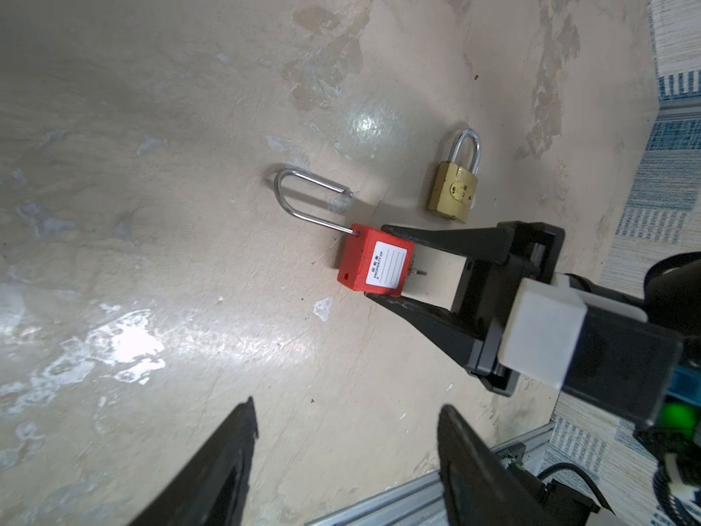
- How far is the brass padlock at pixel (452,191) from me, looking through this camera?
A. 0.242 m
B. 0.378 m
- A
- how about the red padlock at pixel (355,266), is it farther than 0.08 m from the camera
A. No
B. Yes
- B
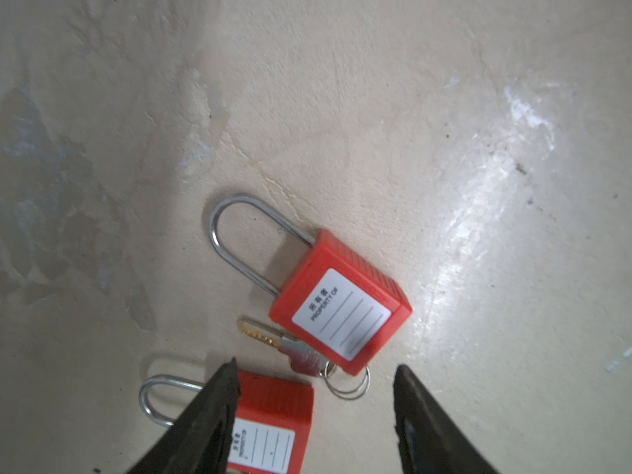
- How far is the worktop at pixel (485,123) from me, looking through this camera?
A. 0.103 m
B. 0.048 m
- A
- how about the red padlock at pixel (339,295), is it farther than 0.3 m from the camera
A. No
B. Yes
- A
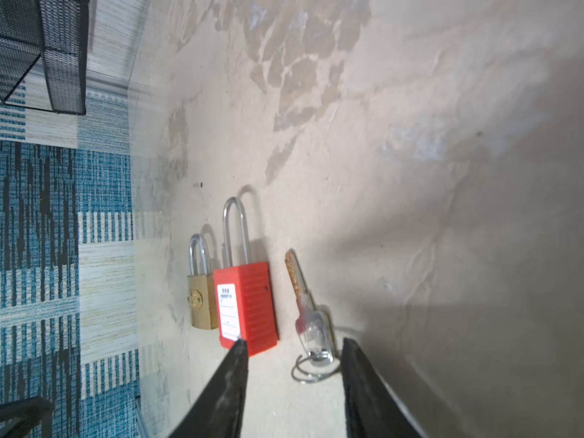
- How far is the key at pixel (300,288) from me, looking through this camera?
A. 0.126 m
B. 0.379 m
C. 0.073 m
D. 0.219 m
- A
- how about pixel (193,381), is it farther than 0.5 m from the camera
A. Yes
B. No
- B
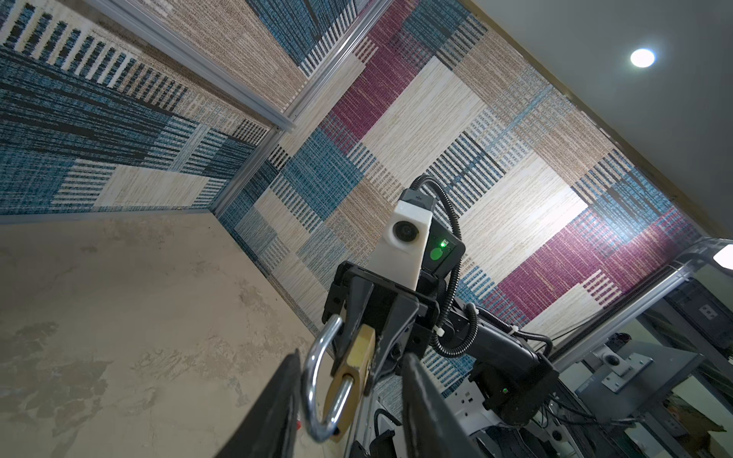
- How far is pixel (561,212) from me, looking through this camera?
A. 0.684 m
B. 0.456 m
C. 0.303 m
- A
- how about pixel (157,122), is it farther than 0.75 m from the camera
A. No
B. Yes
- A
